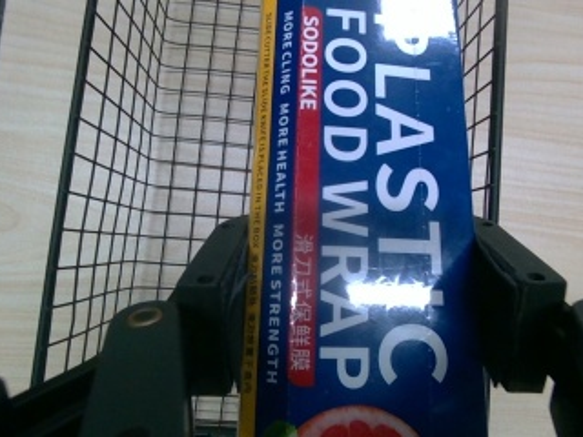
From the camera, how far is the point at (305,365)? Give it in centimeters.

Estimated at 7.6 centimeters.

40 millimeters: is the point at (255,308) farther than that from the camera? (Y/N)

Y

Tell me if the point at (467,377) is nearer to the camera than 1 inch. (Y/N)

N

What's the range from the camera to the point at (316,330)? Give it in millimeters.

Its depth is about 78 millimeters.

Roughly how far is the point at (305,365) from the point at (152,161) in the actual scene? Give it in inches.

I get 6.4 inches.

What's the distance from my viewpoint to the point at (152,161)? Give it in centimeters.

It's 20.9 centimeters away.

